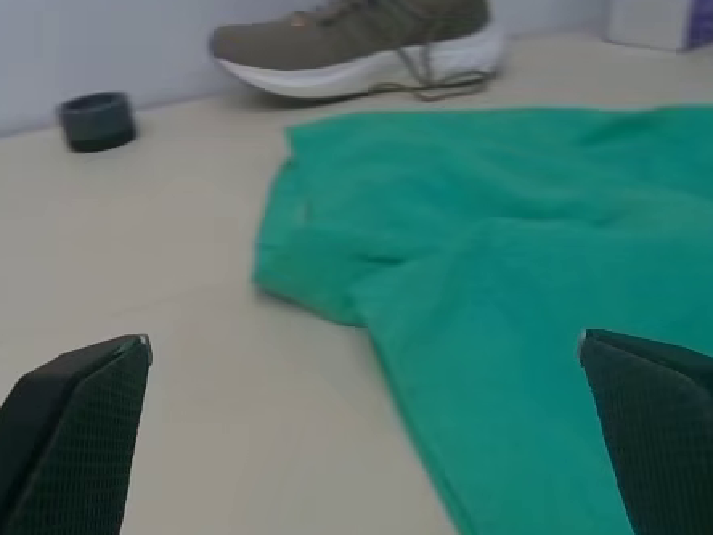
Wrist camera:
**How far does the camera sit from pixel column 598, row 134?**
420mm

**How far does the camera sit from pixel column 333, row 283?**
294mm

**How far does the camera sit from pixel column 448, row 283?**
279mm

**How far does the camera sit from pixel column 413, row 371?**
242mm

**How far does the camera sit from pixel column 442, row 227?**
325mm

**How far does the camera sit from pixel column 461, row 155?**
382mm

